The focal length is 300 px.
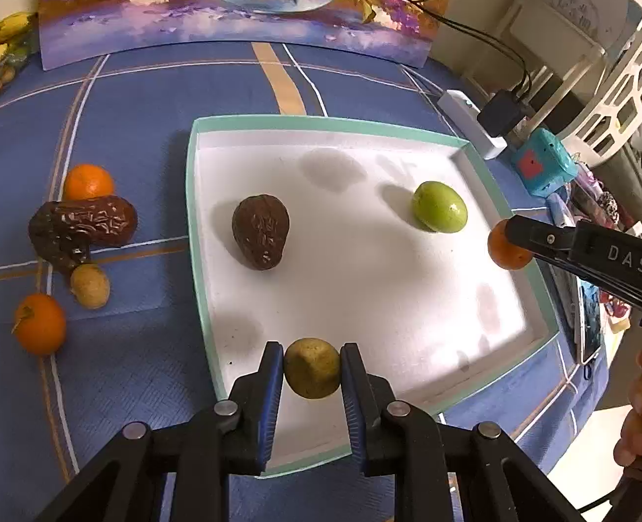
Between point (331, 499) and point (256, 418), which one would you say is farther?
point (331, 499)

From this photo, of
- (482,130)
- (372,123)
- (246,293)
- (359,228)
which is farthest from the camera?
(482,130)

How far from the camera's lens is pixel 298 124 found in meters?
0.22

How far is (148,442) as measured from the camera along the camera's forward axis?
55 mm

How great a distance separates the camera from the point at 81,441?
103 millimetres

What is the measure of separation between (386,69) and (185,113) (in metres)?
0.31

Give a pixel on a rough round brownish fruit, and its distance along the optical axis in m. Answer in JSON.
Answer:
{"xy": [312, 368], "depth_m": 0.105}

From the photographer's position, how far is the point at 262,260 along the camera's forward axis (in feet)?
0.55

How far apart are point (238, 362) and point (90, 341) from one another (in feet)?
0.29

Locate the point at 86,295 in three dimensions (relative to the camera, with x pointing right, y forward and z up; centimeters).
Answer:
(-12.5, 12.5, -1.8)

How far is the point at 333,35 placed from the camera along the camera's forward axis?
0.34m

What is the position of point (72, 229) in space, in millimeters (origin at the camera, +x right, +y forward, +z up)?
(-135, 124, 19)

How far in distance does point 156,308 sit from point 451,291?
0.21 meters

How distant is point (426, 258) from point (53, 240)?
26.0cm

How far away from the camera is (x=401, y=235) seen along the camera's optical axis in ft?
0.75

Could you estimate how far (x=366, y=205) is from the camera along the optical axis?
0.23 meters

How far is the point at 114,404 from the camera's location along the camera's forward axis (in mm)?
121

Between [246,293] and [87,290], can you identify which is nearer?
[87,290]
